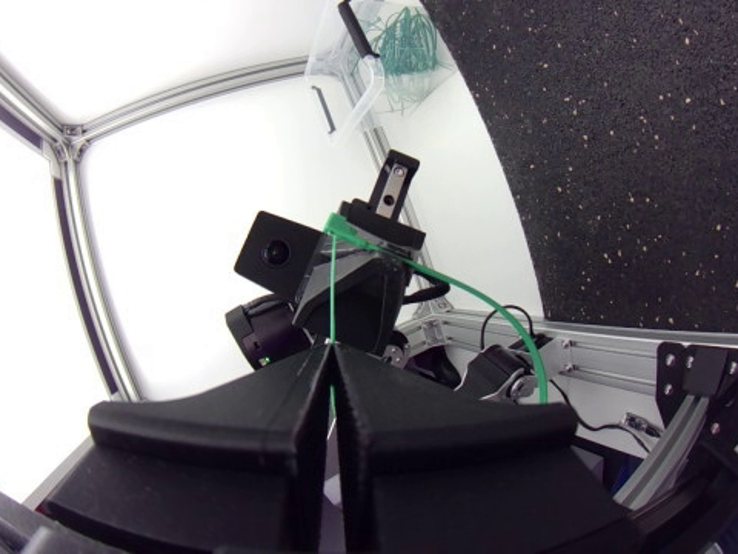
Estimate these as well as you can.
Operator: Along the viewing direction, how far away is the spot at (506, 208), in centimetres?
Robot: 53.4 cm.
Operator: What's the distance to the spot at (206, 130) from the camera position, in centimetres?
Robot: 70.7 cm.
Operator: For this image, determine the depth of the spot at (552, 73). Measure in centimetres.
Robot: 32.8 cm.
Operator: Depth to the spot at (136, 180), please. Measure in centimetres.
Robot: 65.3 cm.
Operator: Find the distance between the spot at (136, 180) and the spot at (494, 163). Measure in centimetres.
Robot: 75.1 cm.
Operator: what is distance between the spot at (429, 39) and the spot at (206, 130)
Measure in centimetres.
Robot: 54.0 cm.
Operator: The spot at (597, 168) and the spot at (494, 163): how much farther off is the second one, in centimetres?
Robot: 18.3 cm.
